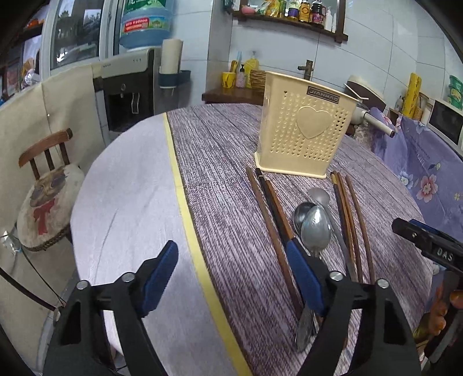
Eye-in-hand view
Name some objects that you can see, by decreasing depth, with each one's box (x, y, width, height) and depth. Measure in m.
yellow cup: [222, 72, 14, 16]; 0.932 m
yellow soap bottle: [244, 51, 15, 37]; 0.920 m
paper towel roll: [160, 38, 23, 36]; 0.512 m
metal spoon: [308, 187, 50, 95]; 0.243 m
beige plastic basket: [254, 71, 103, 107]; 0.222 m
wooden chopstick: [330, 171, 25, 92]; 0.201 m
metal spoon: [293, 202, 22, 34]; 0.194 m
wooden chopstick: [266, 180, 29, 59]; 0.192 m
metal spoon: [300, 205, 32, 52]; 0.180 m
wooden chopstick: [337, 172, 26, 111]; 0.164 m
wooden chopstick: [345, 175, 30, 109]; 0.149 m

